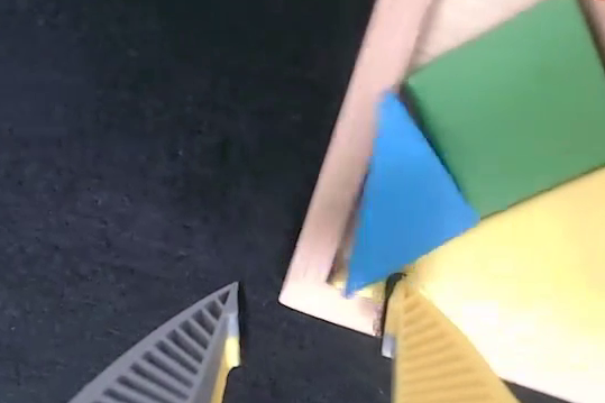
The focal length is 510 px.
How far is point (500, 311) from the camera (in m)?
0.123
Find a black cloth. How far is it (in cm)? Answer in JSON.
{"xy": [129, 112], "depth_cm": 12.4}
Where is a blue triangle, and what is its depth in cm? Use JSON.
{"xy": [413, 208], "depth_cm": 11.3}
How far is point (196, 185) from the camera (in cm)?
12.8
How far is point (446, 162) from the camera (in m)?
0.112
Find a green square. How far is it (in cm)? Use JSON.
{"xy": [515, 107], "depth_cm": 10.7}
